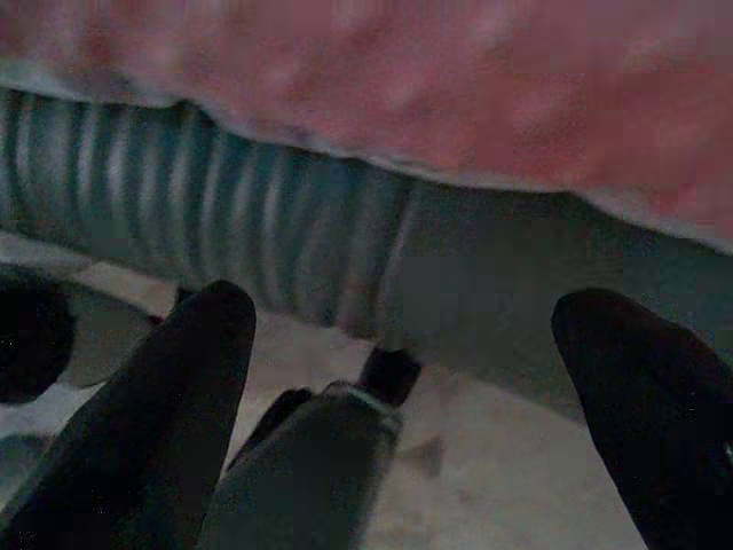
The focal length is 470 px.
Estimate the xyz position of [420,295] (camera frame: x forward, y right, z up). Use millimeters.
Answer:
(173, 19, -10)

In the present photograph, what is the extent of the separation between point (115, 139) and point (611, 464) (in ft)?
0.615

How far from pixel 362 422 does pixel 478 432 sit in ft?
1.163

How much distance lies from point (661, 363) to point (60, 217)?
0.213 meters

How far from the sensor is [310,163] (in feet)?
0.548

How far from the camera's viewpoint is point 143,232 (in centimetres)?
18.5

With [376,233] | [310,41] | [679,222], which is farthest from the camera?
[376,233]

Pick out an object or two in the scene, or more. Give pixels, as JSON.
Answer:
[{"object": "pillow", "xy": [457, 80]}]

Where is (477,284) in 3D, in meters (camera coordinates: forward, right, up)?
(0.166, 0.038, -0.006)

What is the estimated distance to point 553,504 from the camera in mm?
563

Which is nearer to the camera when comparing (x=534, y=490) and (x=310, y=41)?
(x=310, y=41)

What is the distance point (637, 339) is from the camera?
0.076 metres

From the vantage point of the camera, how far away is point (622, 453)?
0.254 feet

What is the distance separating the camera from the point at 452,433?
583mm

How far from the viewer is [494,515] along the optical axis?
0.574m

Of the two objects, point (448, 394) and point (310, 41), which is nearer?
point (310, 41)

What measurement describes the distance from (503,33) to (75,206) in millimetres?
176

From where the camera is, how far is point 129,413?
0.060 metres
